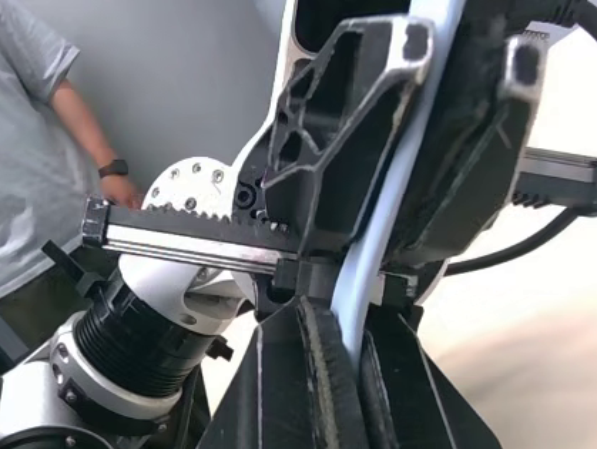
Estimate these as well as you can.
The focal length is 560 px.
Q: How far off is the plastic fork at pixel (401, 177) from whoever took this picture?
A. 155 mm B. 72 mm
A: B
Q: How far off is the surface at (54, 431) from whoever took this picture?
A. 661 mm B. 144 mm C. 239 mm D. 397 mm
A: C
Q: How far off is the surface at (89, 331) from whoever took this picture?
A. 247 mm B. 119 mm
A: A
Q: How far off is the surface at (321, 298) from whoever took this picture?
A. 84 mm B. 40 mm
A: A
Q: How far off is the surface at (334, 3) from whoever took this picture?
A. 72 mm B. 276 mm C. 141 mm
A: C
